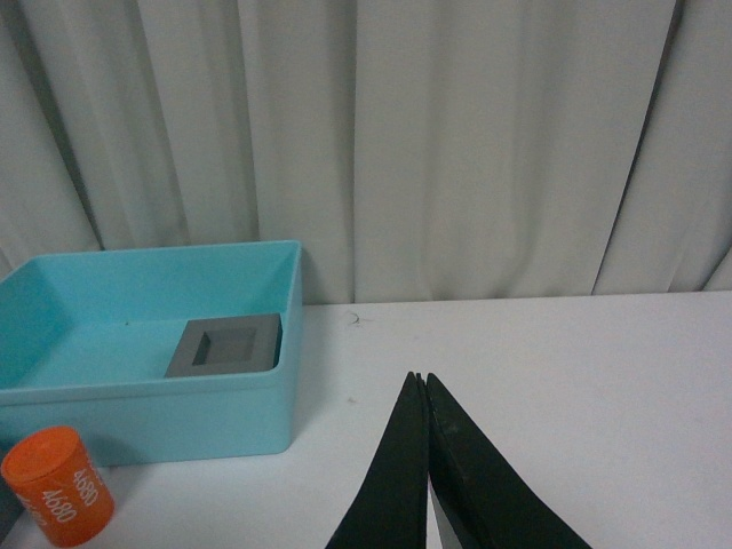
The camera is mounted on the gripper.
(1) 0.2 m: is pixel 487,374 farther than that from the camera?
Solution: yes
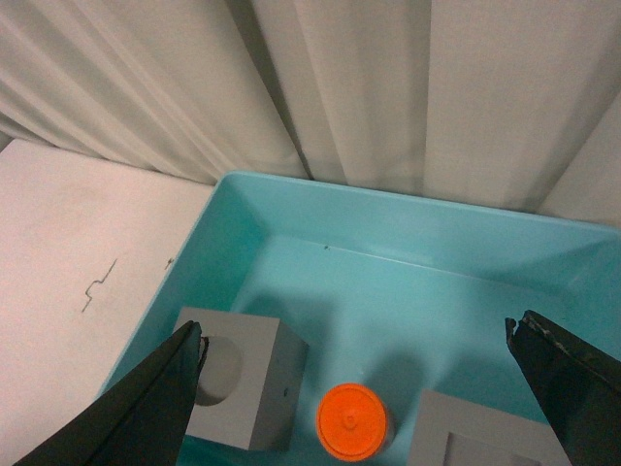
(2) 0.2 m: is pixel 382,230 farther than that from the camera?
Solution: yes
